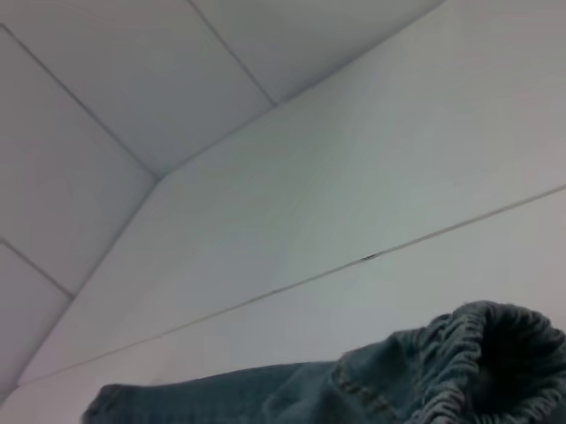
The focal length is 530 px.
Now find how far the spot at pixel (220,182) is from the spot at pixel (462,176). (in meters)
0.557 meters
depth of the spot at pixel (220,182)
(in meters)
0.959 meters
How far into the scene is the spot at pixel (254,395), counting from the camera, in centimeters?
42.9 centimeters
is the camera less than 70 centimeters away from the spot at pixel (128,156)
no
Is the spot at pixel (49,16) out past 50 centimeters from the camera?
yes
